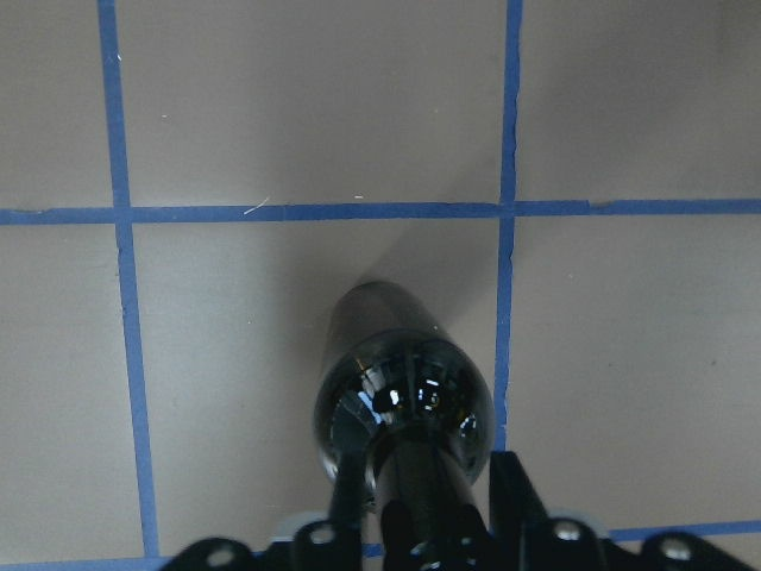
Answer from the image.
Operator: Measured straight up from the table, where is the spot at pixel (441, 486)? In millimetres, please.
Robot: 219 mm
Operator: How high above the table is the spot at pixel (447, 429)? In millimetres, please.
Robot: 180 mm
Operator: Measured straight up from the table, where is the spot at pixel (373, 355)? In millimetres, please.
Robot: 155 mm
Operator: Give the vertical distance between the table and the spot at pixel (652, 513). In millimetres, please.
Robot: 0 mm
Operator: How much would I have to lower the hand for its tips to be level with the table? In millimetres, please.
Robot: 206 mm
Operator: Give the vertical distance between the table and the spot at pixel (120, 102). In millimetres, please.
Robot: 0 mm
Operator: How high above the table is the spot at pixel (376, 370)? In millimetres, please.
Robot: 162 mm
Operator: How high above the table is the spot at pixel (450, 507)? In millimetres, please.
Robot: 228 mm
